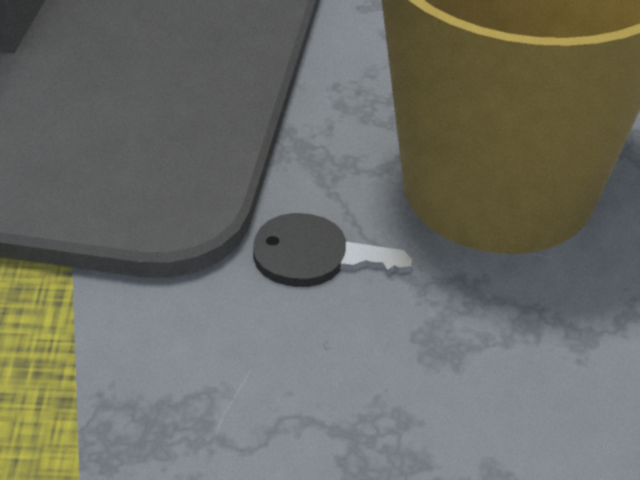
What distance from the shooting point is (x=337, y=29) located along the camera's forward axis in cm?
45.1

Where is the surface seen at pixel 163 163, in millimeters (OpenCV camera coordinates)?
(-46, -23, 384)

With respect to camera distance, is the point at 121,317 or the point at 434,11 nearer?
the point at 434,11

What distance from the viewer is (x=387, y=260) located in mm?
366

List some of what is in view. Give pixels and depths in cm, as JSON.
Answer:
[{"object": "key", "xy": [316, 251], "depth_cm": 36.8}]

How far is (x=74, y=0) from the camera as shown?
444 mm

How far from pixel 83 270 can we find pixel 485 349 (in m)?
0.115

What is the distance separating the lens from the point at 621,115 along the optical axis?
33.9cm

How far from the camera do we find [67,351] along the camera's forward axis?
1.130 feet

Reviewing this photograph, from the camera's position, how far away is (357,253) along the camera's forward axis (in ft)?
1.208

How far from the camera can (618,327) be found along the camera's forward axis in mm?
354

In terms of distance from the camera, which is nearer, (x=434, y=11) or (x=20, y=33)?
(x=434, y=11)

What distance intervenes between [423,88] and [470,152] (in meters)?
0.022

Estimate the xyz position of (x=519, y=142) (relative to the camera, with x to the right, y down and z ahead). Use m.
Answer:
(0.052, -0.025, 0.335)

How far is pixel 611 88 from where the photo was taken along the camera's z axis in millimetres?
324

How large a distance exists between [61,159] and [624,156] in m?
0.174

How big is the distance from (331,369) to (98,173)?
3.75 inches
